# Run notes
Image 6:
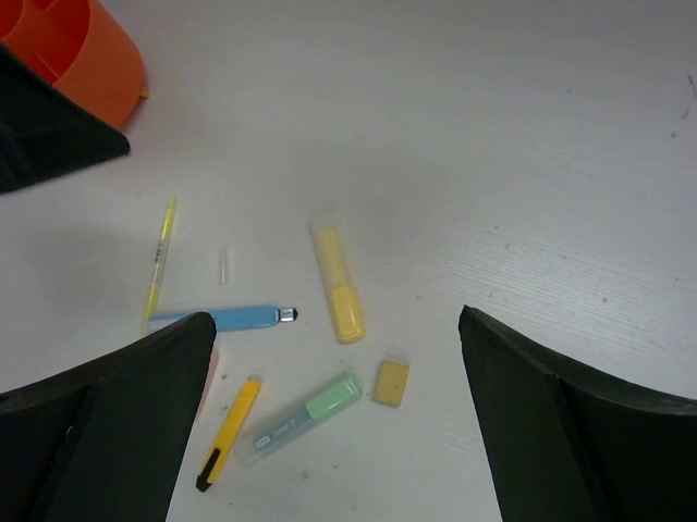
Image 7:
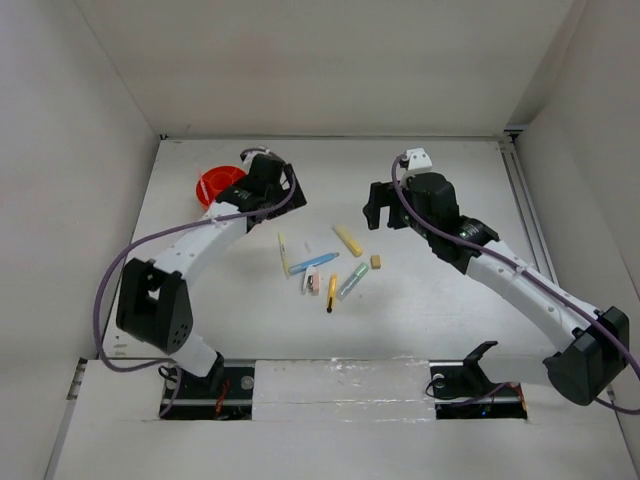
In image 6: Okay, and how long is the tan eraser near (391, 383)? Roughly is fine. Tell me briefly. 35 mm.
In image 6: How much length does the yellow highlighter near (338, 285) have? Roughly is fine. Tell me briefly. Best guess, 109 mm.
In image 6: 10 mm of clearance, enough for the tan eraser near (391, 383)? nope
